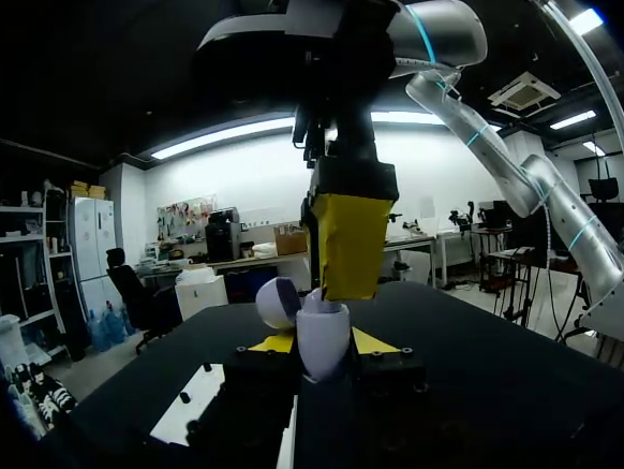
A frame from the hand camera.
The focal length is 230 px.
Point x=397, y=217 or point x=365, y=179, which one's closer?
point x=365, y=179

is point x=233, y=334 further away than 1 m from cam
Return a boolean.
false

Between point x=202, y=324 and point x=295, y=190, what's closest to the camera?
point x=202, y=324

Can you tell how far point x=143, y=279 is from the camera? (Unit: m) Just the number.
2.84

